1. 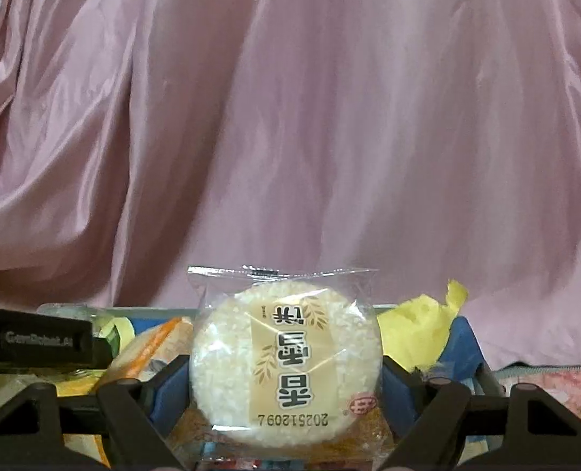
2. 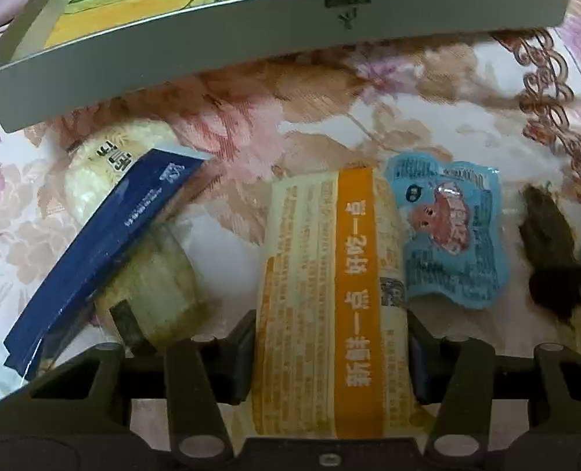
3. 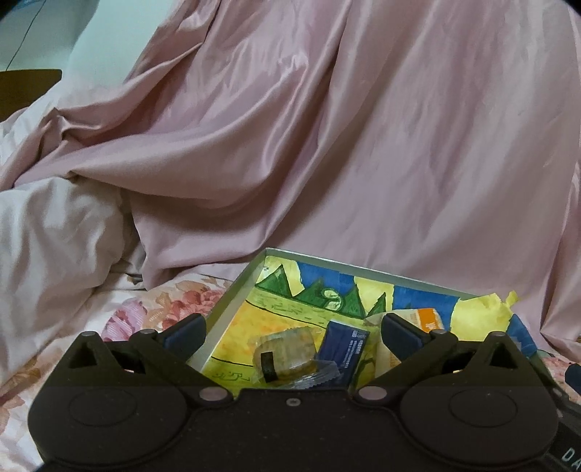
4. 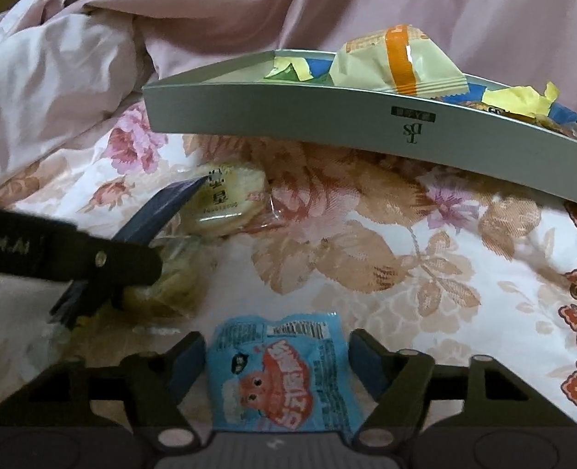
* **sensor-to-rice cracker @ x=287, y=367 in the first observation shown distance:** 12.7 cm.
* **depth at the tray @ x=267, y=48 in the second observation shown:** 19.9 cm.
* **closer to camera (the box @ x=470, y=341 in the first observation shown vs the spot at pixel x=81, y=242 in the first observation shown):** The box @ x=470, y=341 in the first observation shown.
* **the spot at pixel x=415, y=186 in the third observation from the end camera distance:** 22.3 cm.
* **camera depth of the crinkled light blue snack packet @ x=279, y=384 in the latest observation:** 12.0 cm.
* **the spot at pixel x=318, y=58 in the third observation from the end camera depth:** 24.2 cm.
